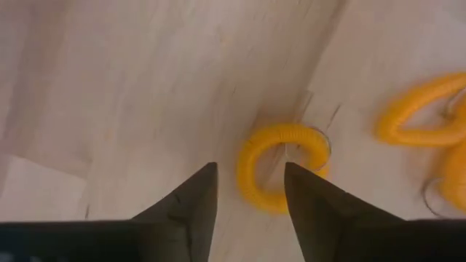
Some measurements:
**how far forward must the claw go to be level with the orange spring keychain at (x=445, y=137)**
About 23 mm

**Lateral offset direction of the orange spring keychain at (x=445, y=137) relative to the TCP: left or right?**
Right

